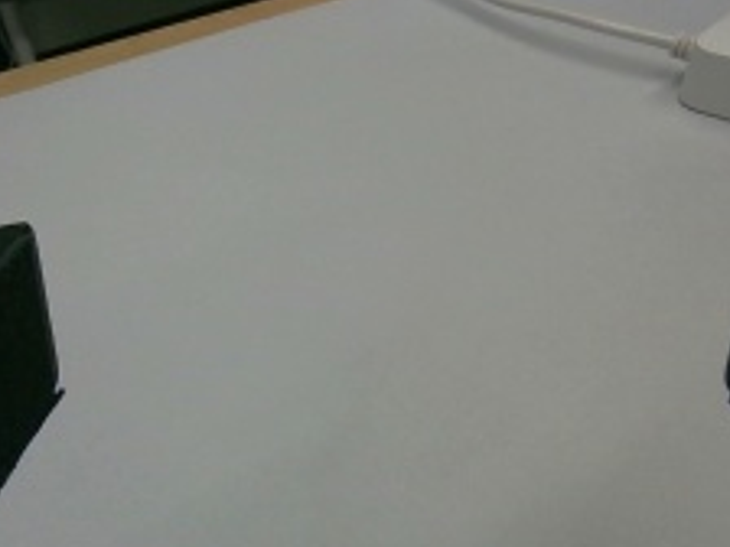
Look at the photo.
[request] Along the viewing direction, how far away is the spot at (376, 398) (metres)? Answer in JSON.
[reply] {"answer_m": 0.228}
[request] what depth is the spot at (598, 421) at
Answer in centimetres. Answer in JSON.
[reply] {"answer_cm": 21.6}
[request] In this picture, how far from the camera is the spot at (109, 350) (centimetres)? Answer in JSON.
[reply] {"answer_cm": 25.4}
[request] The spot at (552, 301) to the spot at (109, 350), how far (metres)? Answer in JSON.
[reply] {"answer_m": 0.163}
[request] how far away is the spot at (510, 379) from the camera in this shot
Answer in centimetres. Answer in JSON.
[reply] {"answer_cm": 23.2}
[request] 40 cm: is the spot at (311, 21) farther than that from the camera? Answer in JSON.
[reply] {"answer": true}
